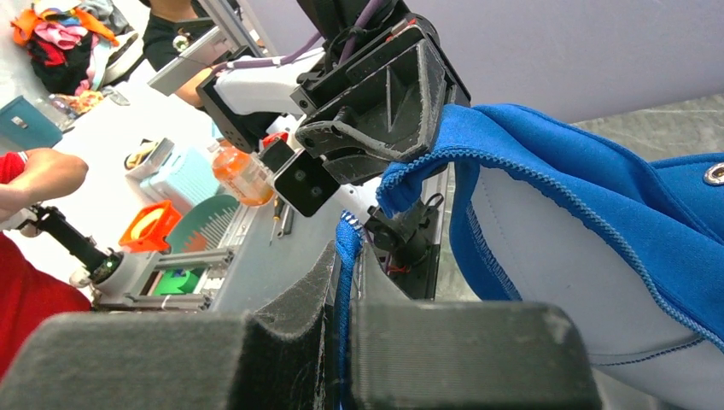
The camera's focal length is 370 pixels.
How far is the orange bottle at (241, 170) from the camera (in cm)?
88.8
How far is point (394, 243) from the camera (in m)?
0.549
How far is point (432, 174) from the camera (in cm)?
15.1
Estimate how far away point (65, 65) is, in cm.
234.9
